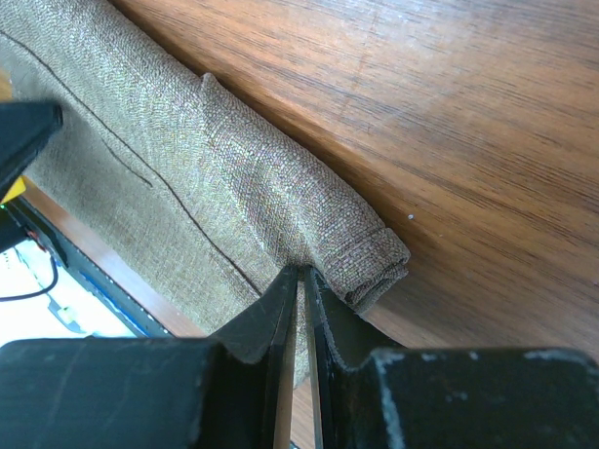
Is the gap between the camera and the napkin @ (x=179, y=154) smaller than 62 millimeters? Nope
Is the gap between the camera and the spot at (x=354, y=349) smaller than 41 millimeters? Nope
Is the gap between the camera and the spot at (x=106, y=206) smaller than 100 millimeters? Nope
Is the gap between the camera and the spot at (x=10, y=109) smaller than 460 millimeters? Yep
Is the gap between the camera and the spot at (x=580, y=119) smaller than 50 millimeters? Nope
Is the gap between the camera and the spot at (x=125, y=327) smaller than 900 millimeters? Yep
